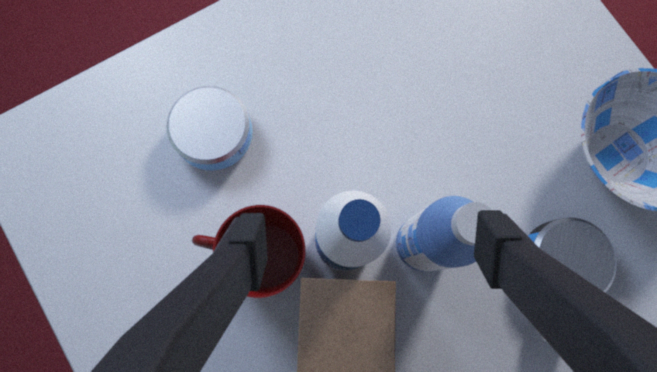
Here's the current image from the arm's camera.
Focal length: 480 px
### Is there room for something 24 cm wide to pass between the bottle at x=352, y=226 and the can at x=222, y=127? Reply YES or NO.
NO

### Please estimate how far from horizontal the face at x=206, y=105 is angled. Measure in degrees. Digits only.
0

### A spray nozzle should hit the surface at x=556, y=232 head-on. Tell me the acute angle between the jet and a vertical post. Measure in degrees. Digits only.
0

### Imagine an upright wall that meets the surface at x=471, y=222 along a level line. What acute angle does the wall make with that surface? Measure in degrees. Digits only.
90

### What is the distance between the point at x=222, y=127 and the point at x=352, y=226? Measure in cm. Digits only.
21

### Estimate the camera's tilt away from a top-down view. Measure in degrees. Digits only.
12

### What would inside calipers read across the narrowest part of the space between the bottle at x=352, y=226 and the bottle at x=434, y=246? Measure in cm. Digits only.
2

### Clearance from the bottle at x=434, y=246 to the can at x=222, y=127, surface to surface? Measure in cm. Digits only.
18

